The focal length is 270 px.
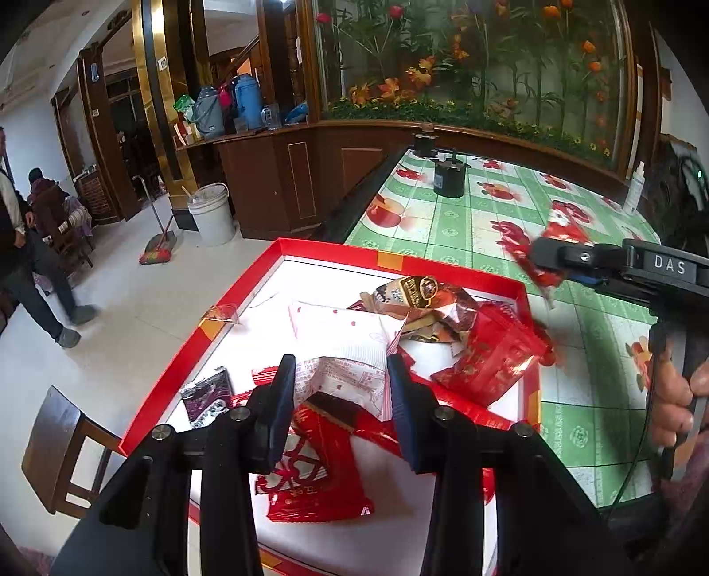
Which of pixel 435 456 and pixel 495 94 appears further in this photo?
pixel 495 94

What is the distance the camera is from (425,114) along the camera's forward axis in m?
1.15

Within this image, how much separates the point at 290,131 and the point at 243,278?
135.2cm

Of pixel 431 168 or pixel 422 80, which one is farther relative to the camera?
pixel 422 80

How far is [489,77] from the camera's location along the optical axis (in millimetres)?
894

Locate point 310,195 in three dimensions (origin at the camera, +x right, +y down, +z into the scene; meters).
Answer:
(-0.189, -0.574, 1.577)

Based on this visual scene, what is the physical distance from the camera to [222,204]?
1690 mm

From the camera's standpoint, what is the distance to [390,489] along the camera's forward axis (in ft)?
0.43

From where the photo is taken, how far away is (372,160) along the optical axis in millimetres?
1342

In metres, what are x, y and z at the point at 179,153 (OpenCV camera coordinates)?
(-1.193, -1.004, 1.566)

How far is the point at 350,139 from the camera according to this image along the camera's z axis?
130.4cm

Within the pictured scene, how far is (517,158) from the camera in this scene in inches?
40.88

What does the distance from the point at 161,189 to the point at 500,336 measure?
405.1 centimetres

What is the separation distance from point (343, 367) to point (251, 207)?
5.641 ft

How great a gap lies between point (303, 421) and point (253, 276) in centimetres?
16.0

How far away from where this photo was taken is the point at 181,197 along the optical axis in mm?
1863

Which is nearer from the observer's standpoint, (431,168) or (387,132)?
(431,168)

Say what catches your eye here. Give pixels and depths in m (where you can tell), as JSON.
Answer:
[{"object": "white dotted snack packet", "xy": [346, 346]}, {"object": "red tray", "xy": [523, 293], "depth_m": 0.212}, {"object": "green desk", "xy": [488, 222], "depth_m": 0.378}]
